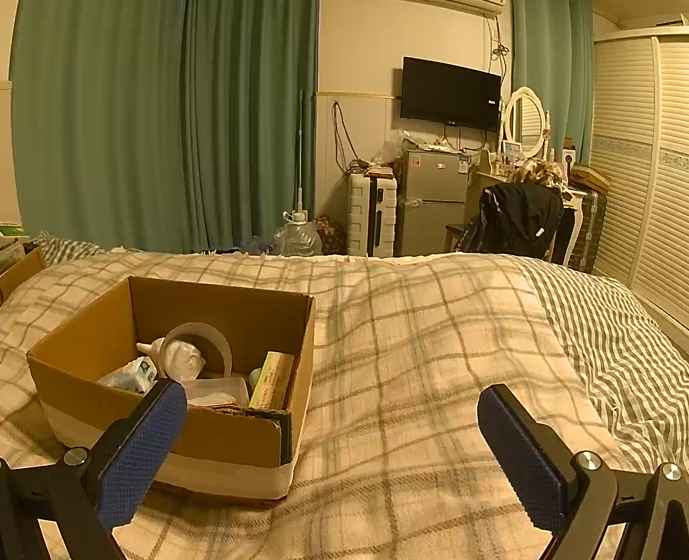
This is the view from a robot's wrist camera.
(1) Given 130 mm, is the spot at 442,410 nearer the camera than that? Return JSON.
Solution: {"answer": false}
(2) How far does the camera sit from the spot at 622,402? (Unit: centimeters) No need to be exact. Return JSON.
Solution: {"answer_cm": 29}
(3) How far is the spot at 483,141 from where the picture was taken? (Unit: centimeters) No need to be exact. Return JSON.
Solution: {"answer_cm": 220}
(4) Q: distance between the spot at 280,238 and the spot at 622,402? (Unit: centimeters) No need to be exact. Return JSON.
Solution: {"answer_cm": 163}
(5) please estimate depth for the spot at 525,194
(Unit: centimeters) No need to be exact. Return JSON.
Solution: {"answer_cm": 128}
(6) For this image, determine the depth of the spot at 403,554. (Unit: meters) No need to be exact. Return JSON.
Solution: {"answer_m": 0.14}
